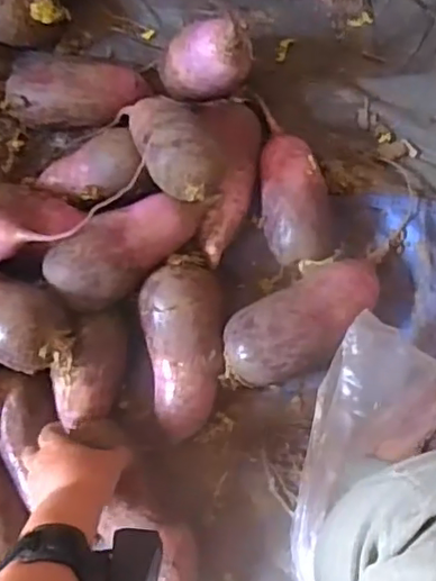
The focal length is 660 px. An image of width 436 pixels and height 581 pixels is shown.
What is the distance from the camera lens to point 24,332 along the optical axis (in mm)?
578

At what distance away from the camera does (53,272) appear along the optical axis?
613 mm

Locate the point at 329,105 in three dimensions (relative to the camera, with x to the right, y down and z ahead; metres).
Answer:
(0.118, -0.188, 0.693)

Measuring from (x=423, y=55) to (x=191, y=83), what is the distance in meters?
0.24

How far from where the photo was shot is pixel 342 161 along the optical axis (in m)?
0.68

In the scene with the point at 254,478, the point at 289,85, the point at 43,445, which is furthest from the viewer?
the point at 289,85

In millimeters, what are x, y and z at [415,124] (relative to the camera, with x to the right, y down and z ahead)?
(202, -167, 670)

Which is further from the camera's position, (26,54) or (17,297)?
(26,54)

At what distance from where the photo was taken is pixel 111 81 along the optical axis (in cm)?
70.2

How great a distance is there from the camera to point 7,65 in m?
0.76

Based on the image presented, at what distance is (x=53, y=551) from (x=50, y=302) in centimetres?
23.6

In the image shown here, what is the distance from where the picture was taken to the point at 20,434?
2.091 feet

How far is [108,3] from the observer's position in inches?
30.74

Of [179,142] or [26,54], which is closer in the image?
[179,142]

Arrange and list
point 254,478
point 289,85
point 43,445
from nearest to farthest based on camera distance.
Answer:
point 43,445
point 254,478
point 289,85

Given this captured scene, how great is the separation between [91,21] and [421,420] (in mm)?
555

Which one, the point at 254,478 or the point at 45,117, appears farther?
the point at 45,117

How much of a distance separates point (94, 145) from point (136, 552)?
0.40 metres

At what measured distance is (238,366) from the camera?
2.016ft

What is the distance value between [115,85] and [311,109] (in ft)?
0.65

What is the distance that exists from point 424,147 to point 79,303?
1.226 feet

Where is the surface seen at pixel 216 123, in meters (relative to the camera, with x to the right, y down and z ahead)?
(0.002, -0.161, 0.672)

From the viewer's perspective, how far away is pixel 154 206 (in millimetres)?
624
